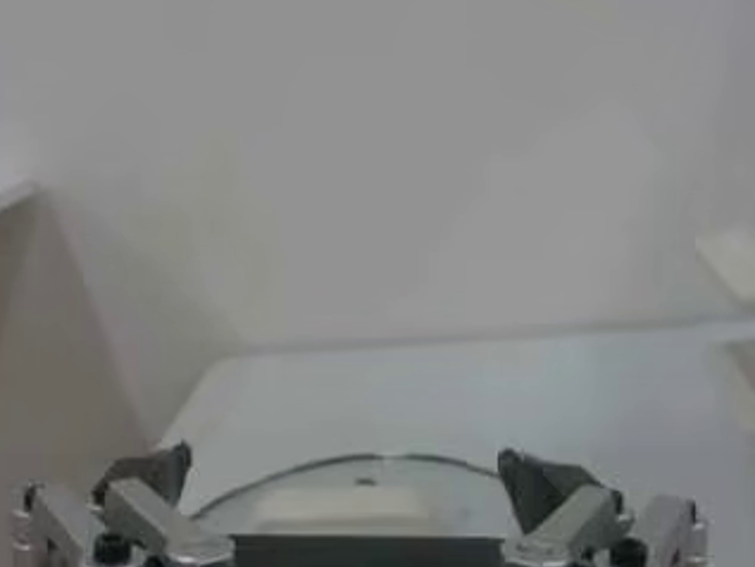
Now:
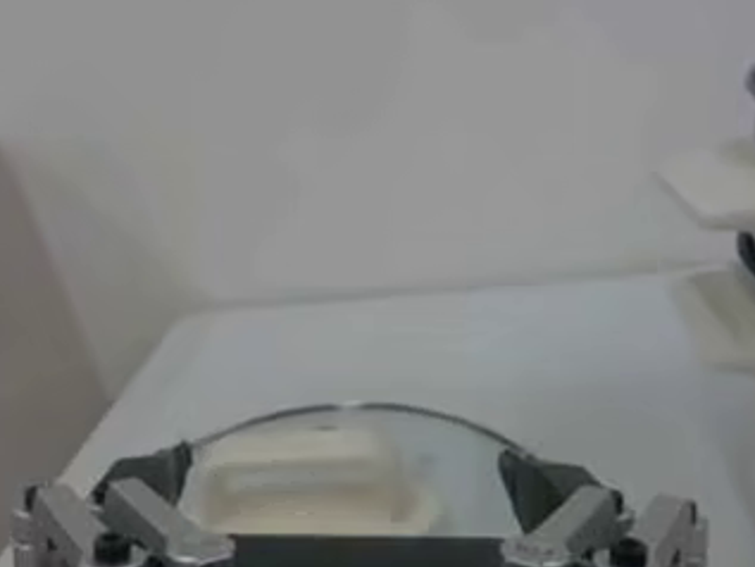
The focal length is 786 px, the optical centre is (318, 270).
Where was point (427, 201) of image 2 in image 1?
[461, 251]
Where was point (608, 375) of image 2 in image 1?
[643, 429]
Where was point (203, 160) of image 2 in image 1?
[243, 209]
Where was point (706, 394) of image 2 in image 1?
[741, 451]
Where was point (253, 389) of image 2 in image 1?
[292, 436]
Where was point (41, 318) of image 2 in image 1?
[82, 358]
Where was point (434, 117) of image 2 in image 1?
[469, 171]
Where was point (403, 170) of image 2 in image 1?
[438, 221]
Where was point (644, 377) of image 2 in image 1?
[678, 432]
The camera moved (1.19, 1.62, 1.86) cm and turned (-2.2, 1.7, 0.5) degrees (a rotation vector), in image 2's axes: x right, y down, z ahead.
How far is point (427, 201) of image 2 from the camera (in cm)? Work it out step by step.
In image 1: (461, 251)
Lens distortion: small
With the camera's turn undone = (461, 251) rotated by (2.2, -1.7, -0.5) degrees = (437, 220)
Disparity in y = 220 - 201 = 19 px
Pixels from centre = 220 - 270 = -50 px
Depth = (focal length · move down - pixels from centre · move ahead) / disparity = (786 · 1.62 - (-50) · 1.86) / 19 = (1273.32 - (-93)) / 19 = 1366.32 / 19 = 71.9 cm
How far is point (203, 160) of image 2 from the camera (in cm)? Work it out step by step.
In image 1: (243, 209)
Lens distortion: small
With the camera's turn undone = (243, 209) rotated by (2.2, -1.7, -0.5) degrees = (218, 179)
Disparity in y = 179 - 160 = 19 px
Pixels from centre = 179 - 270 = -91 px
Depth = (focal length · move down - pixels from centre · move ahead) / disparity = (786 · 1.62 - (-91) · 1.86) / 19 = (1273.32 - (-169.26)) / 19 = 1442.58 / 19 = 75.9 cm
